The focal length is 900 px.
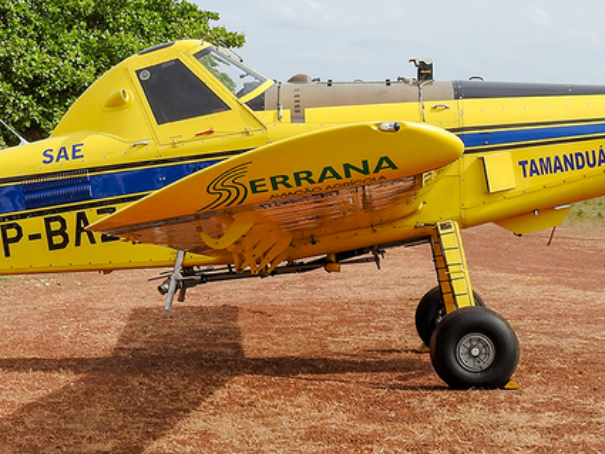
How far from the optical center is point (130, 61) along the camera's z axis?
778 cm

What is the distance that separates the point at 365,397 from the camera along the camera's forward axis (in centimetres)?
727

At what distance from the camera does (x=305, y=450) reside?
586cm

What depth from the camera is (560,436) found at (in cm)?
622

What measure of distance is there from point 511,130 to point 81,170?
374cm

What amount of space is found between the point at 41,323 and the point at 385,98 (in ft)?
18.1

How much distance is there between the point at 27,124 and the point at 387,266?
897cm

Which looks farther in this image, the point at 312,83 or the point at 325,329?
the point at 325,329

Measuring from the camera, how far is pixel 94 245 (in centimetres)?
790

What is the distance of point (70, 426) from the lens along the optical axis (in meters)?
6.28

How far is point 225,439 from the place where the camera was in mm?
6088

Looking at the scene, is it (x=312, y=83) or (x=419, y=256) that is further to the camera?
(x=419, y=256)

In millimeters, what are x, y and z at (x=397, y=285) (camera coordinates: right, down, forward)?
(1538, 947, 15194)

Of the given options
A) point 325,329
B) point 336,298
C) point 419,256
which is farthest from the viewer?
point 419,256

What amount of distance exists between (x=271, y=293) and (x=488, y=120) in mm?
6984

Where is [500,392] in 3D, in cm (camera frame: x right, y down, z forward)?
(153, 128, 740)

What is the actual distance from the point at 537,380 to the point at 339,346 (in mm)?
2284

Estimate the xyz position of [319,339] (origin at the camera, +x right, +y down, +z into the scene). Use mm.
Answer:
(169, 1221, 10000)

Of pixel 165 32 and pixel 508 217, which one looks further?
pixel 165 32

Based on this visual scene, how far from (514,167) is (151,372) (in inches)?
145

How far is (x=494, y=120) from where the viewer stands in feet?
25.8

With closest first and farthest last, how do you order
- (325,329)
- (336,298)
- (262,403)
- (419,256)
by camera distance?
1. (262,403)
2. (325,329)
3. (336,298)
4. (419,256)

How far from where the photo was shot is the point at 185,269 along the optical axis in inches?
332
